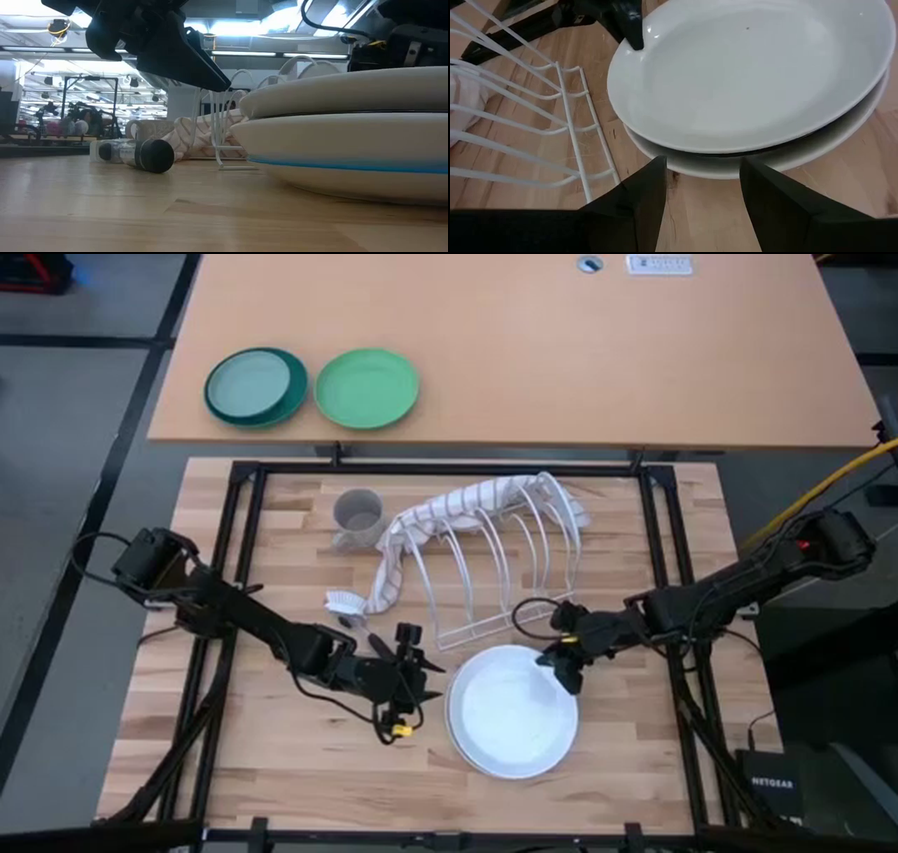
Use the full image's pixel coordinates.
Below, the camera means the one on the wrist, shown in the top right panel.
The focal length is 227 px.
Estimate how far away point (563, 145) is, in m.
0.289
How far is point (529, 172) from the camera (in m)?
0.282
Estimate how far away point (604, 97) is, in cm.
31.3
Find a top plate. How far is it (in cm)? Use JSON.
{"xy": [751, 70], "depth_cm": 21.0}
